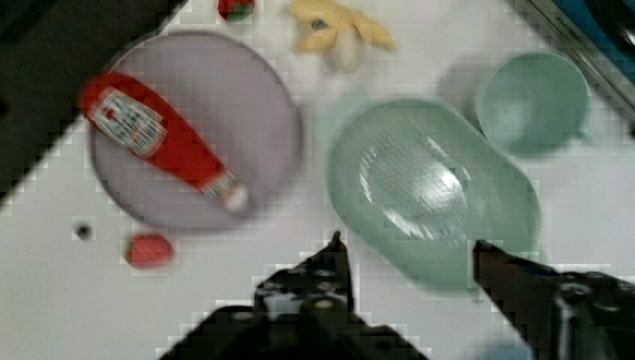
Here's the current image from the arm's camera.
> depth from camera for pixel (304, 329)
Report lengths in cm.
10.6
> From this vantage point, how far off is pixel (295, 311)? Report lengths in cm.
11.4
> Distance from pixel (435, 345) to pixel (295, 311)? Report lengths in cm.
51.3
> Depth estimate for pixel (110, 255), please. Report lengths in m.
0.578
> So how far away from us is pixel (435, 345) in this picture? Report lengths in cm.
57.4
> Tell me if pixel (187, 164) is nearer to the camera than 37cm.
No
